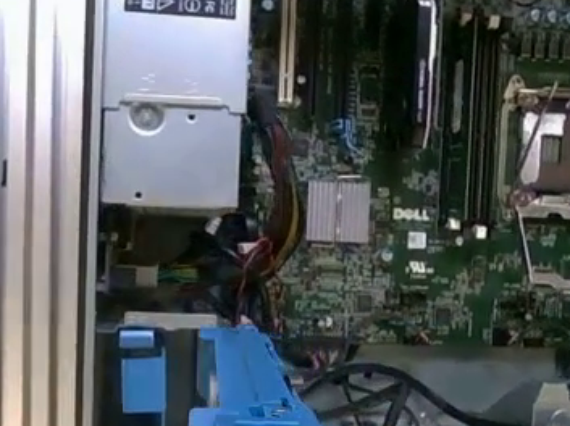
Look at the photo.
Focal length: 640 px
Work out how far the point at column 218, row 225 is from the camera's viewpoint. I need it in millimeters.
Depth: 444 millimeters.
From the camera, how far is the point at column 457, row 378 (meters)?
Approximately 0.49 meters.
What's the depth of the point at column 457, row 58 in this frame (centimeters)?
About 48 centimeters from the camera.
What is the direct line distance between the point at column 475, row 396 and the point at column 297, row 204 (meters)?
They're about 0.22 meters apart.
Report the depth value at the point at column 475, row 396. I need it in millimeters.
Roughly 492 millimeters from the viewpoint.
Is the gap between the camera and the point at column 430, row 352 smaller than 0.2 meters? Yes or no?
no
